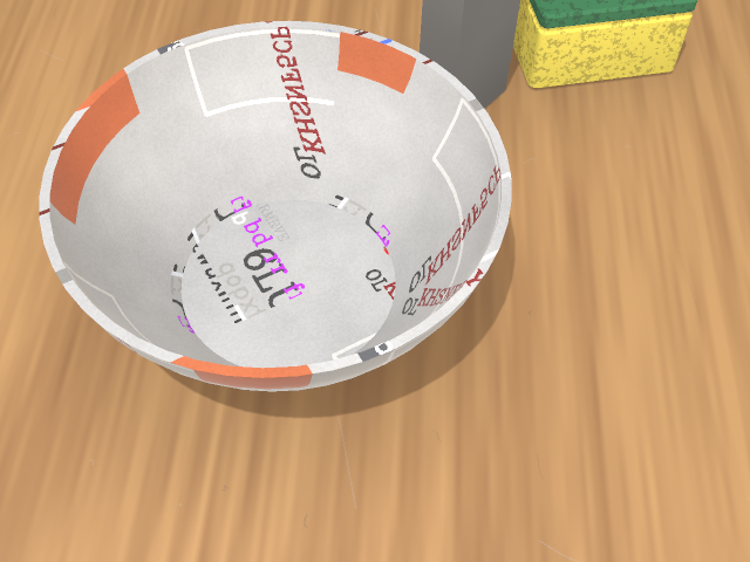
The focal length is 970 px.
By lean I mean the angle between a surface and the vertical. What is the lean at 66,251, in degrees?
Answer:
16
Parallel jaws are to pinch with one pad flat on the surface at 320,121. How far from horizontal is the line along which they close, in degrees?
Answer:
31
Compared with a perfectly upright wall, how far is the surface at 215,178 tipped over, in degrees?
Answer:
35
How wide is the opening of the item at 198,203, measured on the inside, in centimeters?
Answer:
11.9
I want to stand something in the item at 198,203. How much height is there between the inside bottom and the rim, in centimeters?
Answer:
4.9
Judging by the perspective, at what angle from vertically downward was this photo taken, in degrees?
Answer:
36
